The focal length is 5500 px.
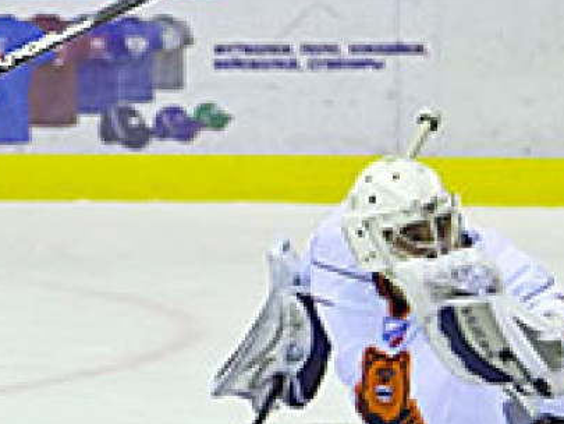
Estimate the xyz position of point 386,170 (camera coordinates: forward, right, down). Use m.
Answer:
(6.84, 0.13, -0.05)

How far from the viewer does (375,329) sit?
7.29 m

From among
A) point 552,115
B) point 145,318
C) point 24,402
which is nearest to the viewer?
point 24,402

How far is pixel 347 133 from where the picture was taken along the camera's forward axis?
18.0m

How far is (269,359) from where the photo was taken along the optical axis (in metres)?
7.50

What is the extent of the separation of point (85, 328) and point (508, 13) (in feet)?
16.8

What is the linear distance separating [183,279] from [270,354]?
23.1ft

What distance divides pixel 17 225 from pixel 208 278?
2.51 meters

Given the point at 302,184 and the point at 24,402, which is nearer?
the point at 24,402

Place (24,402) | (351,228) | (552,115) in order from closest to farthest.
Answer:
(351,228) < (24,402) < (552,115)

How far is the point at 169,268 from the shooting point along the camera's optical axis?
49.2ft

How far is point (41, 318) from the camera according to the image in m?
13.3

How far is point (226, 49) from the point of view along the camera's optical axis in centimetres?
1821

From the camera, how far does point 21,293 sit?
1413 cm

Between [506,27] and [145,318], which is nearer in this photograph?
[145,318]

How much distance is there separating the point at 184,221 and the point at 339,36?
3.77 feet

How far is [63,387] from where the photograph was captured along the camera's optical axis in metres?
11.3

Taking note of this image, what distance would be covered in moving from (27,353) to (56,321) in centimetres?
98

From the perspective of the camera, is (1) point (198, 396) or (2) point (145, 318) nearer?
(1) point (198, 396)

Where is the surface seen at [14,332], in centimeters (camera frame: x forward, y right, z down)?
(1284, -62, 28)

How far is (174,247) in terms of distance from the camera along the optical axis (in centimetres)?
1585

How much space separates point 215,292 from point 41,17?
448cm

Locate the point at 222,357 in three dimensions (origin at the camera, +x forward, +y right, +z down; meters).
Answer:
(12.10, -0.13, 0.32)
